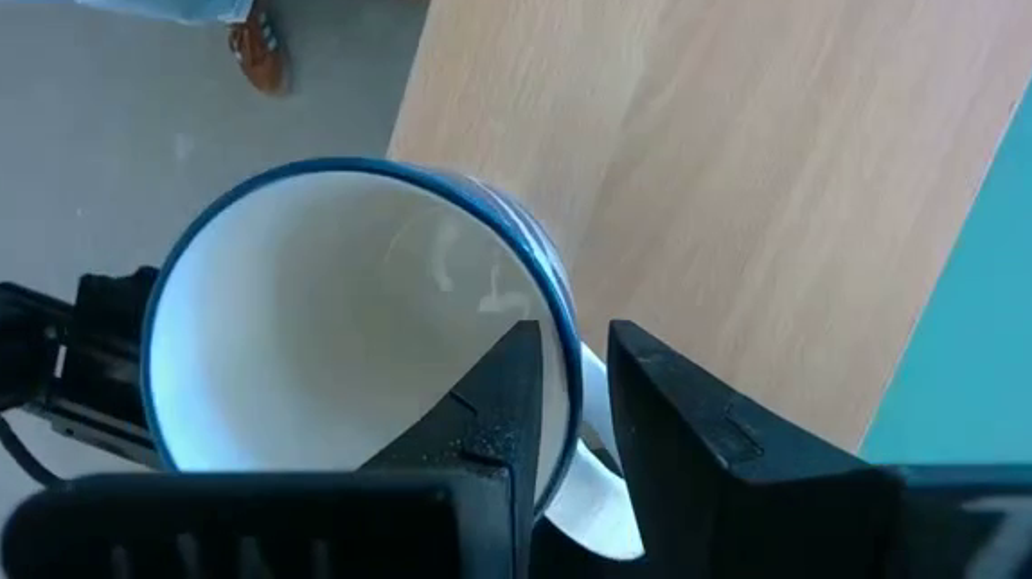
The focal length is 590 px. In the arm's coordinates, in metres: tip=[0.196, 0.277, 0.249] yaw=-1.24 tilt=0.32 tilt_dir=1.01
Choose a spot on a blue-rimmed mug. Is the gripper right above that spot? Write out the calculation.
Blue-rimmed mug: pixel (347, 337)
Where the gripper would land: (586, 355)
Gap right in the image ~ -0.061 m
Gap up in the image ~ -0.005 m (measured parallel to the ground, though from here the point appears above the landing spot)
Image right, in the arm's axes = (cos(yaw), sin(yaw)) = (cos(-1.24), sin(-1.24)) = (0.325, -0.946)
Image up, in the arm's axes = (-sin(yaw), cos(yaw)) = (0.946, 0.325)
Move = gap right * image right + gap up * image up = -0.061 * (0.325, -0.946) + (-0.005) * (0.946, 0.325) = (-0.025, 0.056) m
Target = tip + move = (0.196, 0.277) + (-0.025, 0.056) = (0.171, 0.333) m
Length of the move = sqrt((-0.025)**2 + 0.056**2) = 0.061 m
Lined up (within 0.02 m)? 0.061 >= 0.02, so no
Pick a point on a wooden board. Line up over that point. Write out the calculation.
Wooden board: pixel (714, 166)
Where the gripper would land: (586, 355)
Gap right in the image ~ 0.032 m
Gap up in the image ~ 0.039 m
Image right, in the arm's axes = (cos(yaw), sin(yaw)) = (cos(-1.24), sin(-1.24)) = (0.325, -0.946)
Image up, in the arm's axes = (-sin(yaw), cos(yaw)) = (0.946, 0.325)
Move = gap right * image right + gap up * image up = 0.032 * (0.325, -0.946) + 0.039 * (0.946, 0.325) = (0.047, -0.018) m
Target = tip + move = (0.196, 0.277) + (0.047, -0.018) = (0.243, 0.259) m
Length of the move = sqrt(0.047**2 + (-0.018)**2) = 0.050 m
Lined up before the move (within 0.02 m)? 0.050 >= 0.02, so no
